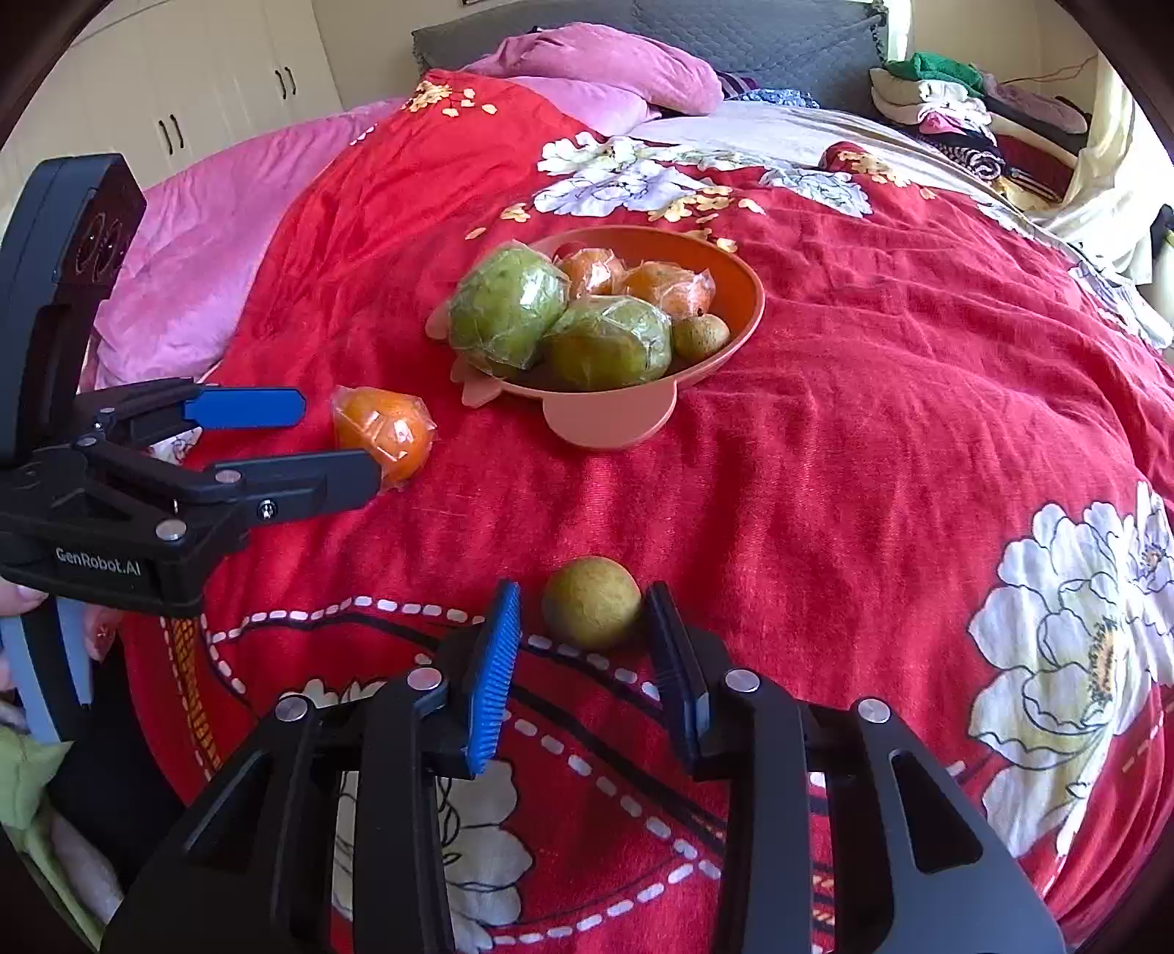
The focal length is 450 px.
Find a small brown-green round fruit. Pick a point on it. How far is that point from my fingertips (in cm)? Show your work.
Where the fingertips would meet: pixel (585, 606), depth ≈ 12.9 cm
Small brown-green round fruit: pixel (593, 601), depth ≈ 10.9 cm
Forward = object depth - fingertip depth = 10.9 - 12.9 = -2.0 cm
Right of the fingertips ≈ 0.2 cm
Down from the fingertips ≈ -0.7 cm
Distance = sqrt(forward^2 + right^2 + down^2) = sqrt((-2.0)^2 + 0.2^2 + (-0.7)^2) = 2.1 cm
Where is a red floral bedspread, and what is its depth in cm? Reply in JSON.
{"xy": [916, 410], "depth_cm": 12.9}
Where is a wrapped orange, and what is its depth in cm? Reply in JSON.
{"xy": [386, 434], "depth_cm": 15.2}
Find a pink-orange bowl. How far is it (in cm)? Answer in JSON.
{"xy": [745, 293], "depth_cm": 17.6}
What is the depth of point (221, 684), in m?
0.12
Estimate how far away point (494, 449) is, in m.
0.17
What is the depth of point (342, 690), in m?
0.12
